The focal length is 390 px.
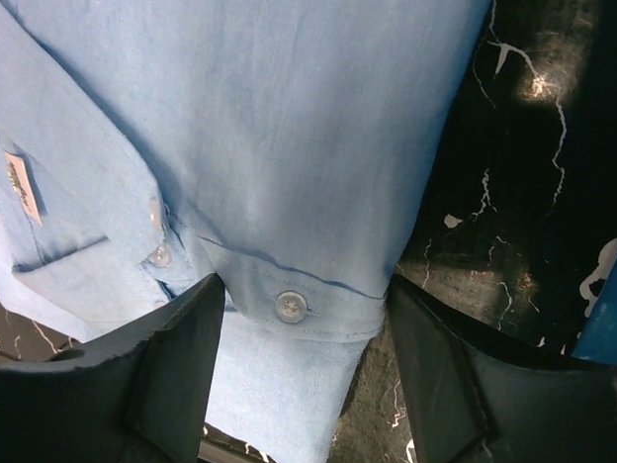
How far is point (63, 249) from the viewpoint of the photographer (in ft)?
0.621

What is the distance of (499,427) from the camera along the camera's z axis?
63 millimetres

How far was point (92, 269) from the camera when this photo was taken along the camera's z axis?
7.27 inches

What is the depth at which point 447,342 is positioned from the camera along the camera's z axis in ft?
0.280

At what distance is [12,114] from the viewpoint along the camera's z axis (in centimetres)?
15.8

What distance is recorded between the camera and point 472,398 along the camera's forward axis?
0.073 meters

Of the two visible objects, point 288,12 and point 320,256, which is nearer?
point 288,12

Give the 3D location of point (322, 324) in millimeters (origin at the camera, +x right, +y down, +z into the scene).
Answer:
(5, 35, 144)

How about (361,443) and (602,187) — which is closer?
(602,187)

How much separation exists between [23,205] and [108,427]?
0.167 m

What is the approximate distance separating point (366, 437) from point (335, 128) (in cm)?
17.9

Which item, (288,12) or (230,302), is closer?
(288,12)

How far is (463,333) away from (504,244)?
0.232 ft

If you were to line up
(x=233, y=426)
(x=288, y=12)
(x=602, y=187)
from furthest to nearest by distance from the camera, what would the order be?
(x=233, y=426)
(x=602, y=187)
(x=288, y=12)

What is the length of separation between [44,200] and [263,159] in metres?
0.118

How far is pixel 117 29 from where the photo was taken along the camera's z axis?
0.127 metres

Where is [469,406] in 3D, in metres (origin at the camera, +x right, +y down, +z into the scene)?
(0.031, 0.034, 0.074)

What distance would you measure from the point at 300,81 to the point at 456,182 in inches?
2.74

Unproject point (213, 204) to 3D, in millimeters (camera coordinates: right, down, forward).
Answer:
(-34, -10, 139)

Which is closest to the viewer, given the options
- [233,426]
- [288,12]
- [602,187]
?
[288,12]

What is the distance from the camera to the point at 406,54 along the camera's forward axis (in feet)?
0.322

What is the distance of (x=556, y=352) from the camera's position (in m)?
0.154

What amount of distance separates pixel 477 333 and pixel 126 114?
0.438ft
